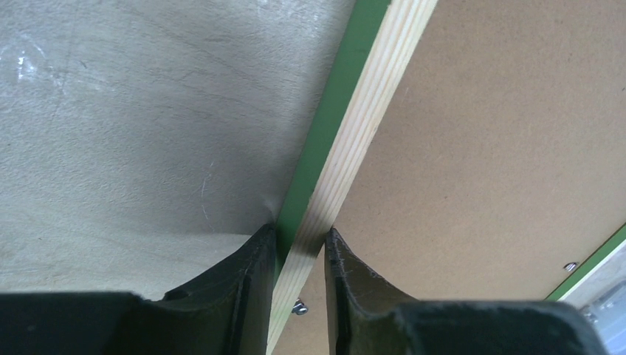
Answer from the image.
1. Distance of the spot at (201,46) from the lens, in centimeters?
9.2 cm
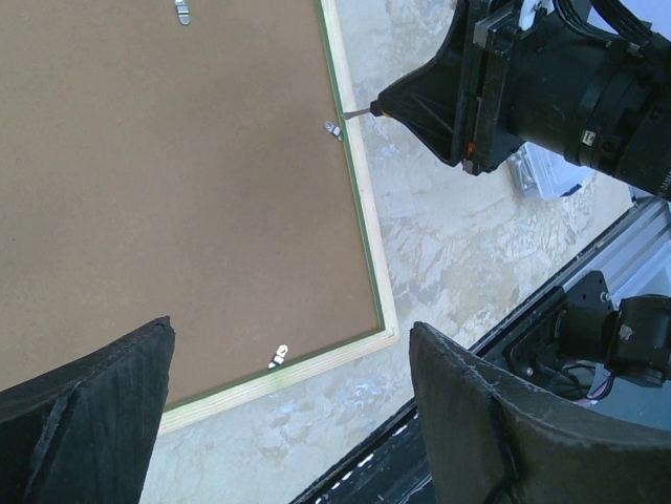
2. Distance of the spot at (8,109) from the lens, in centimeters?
27.6 cm
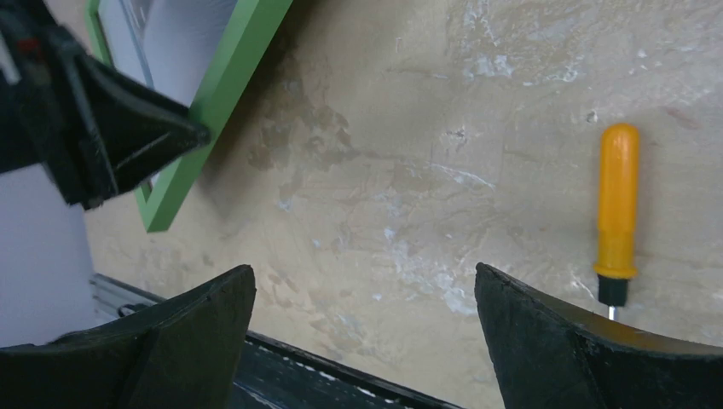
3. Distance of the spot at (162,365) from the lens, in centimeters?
8.1 cm
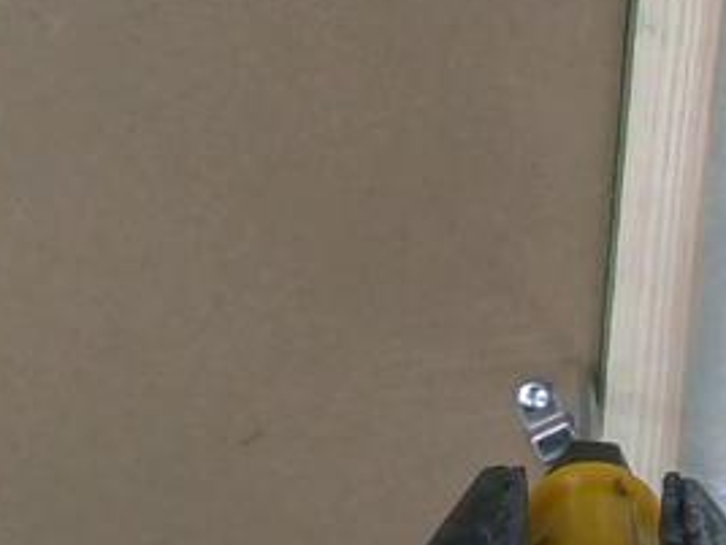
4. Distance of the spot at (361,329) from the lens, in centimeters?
21.7 cm
